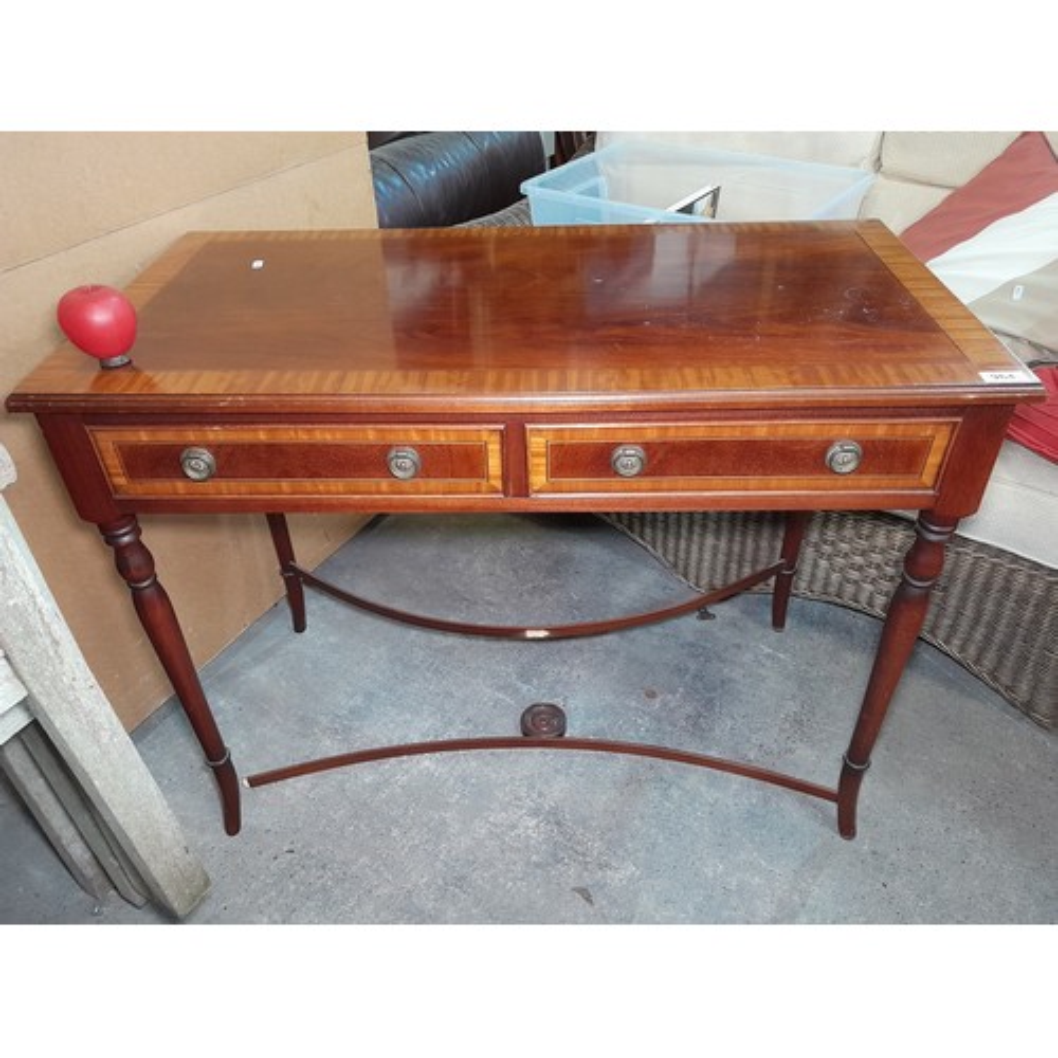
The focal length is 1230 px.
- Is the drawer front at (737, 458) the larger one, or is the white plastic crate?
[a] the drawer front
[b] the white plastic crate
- b
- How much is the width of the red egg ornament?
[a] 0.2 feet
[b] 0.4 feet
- a
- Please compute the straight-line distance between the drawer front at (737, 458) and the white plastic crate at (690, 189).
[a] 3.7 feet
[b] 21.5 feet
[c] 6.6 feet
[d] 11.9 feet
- a
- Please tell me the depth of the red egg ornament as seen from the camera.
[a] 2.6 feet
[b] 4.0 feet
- b
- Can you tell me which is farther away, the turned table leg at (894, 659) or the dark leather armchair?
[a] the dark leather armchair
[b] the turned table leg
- a
